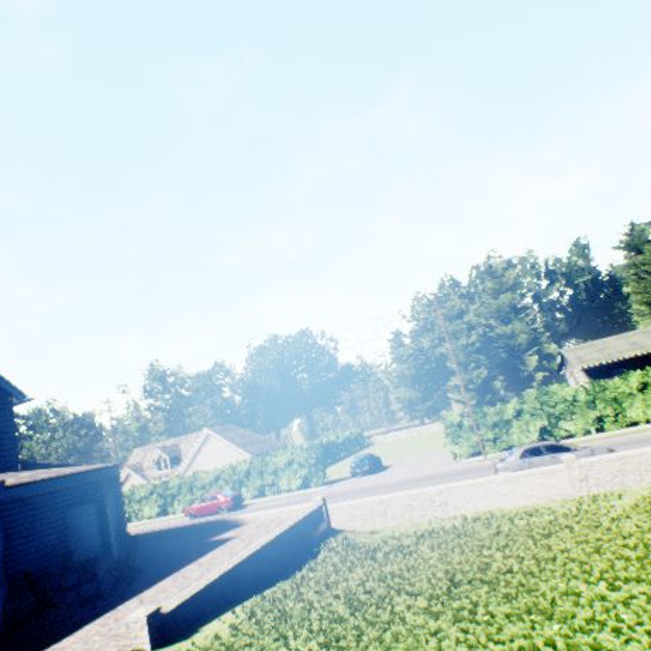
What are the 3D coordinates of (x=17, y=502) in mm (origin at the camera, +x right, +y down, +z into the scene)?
(-11683, 6720, 15841)

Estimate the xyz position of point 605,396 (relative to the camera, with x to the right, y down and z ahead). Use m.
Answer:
(18.09, 4.76, 31.25)

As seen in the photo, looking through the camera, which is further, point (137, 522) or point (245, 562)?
point (137, 522)

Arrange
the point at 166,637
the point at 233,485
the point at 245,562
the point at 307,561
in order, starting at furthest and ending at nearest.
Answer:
1. the point at 233,485
2. the point at 307,561
3. the point at 245,562
4. the point at 166,637

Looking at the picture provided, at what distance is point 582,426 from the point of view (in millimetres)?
31327

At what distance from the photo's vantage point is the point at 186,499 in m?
39.6

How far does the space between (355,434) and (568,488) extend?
201 feet

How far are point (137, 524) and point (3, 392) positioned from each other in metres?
27.0

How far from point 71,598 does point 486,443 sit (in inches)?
1095

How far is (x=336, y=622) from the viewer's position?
7.44m

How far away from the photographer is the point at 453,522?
17.0 meters

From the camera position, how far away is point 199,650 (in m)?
7.51

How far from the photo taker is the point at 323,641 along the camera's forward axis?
6.73 meters

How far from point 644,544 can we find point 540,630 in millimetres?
4258

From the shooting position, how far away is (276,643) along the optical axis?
23.5 ft

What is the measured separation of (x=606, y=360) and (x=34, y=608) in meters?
46.3

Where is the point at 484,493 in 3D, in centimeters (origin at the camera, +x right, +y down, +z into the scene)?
(605, 658, 1796)

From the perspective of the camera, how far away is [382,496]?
19.1 metres

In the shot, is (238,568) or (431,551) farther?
(431,551)

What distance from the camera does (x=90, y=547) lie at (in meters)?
17.8

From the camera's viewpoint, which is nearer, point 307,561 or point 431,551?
point 431,551

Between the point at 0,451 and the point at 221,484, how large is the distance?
989 inches

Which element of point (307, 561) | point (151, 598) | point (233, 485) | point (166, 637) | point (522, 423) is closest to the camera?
point (166, 637)
